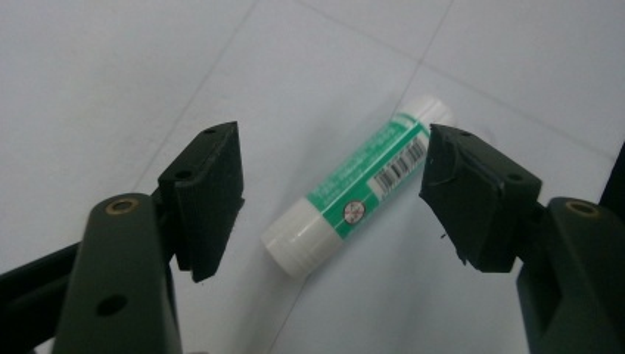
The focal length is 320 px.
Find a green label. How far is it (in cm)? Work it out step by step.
Position in the image: (348, 195)
Endpoints: (325, 217), (423, 128)
Size in pixels = √((423 − 325)² + (217 − 128)²) = 132 px
Actual size ≈ 5.6 cm
Depth = focal length × actual size ÷ size in pixels = 320 × 5.6 ÷ 132 = 13.6 cm
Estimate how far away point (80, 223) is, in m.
0.15
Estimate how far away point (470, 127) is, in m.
0.16
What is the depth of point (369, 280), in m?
0.15
